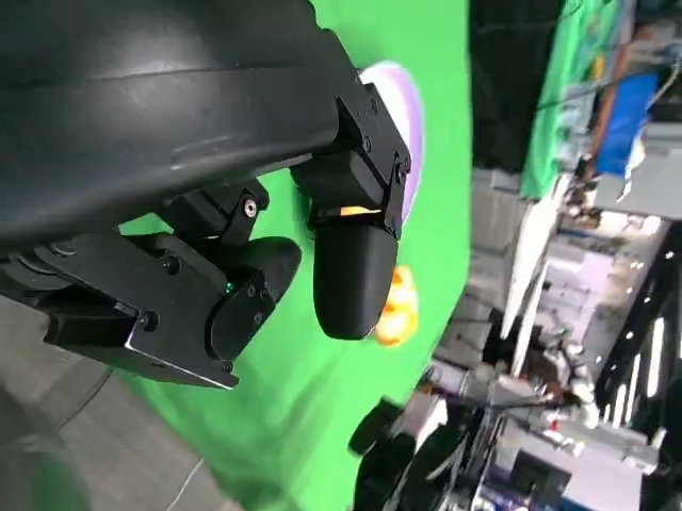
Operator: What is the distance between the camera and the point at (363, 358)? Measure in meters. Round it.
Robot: ~0.55 meters
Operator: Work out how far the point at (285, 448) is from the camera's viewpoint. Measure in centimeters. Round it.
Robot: ~43 centimeters
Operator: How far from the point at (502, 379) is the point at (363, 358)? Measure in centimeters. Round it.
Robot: ~224 centimeters
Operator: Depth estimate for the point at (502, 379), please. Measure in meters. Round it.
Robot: ~2.51 meters
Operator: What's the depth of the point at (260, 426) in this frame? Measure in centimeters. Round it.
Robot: ~38 centimeters
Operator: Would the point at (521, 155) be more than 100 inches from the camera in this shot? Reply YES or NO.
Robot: NO
